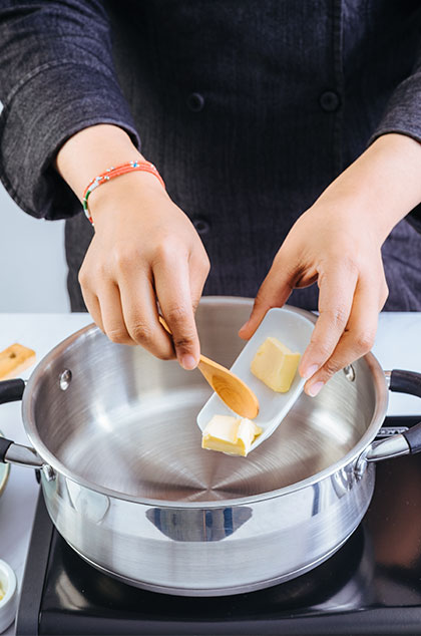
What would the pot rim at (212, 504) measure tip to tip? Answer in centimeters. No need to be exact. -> ~23 centimeters
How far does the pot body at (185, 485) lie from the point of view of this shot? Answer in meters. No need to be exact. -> ~0.80 meters
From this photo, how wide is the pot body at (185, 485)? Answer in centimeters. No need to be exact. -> ~26 centimeters
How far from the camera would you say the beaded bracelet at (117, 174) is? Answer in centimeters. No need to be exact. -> ~78 centimeters
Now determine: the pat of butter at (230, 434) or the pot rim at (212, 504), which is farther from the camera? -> the pat of butter
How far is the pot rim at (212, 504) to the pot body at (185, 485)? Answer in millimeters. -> ~159 millimeters
